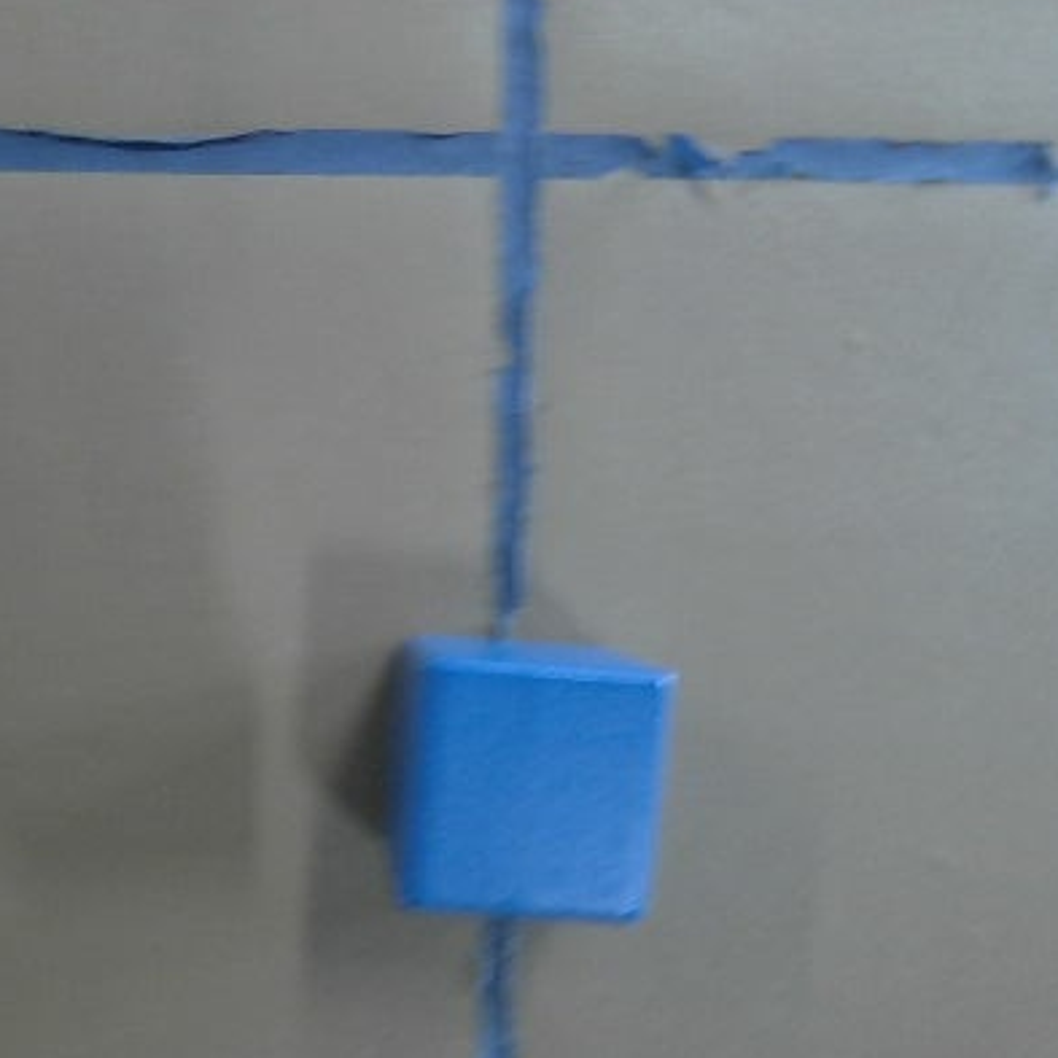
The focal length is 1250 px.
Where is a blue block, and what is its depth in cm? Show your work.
Pixel: (531, 755)
Edges: (399, 770), (662, 790)
Size in pixels = sqrt((662 - 399)^2 + (790 - 770)^2) = 264 px
True size ≈ 5.3 cm
Depth = focal length * true size / size in pixels = 1250 * 5.3 / 264 = 25.1 cm
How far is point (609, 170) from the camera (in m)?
0.287
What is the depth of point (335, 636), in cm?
29.3
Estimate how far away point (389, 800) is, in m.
0.297
